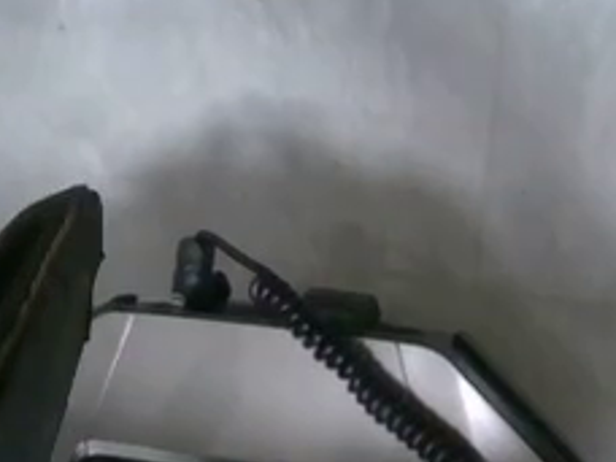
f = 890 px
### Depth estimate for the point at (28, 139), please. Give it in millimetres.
approx. 906 mm

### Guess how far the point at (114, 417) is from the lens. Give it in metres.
approx. 0.610 m

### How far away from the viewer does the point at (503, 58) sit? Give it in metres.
approx. 0.763 m

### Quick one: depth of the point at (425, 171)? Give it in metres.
approx. 0.785 m

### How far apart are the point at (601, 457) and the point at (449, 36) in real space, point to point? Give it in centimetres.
approx. 38.8 cm

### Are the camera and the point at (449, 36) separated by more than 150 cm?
no

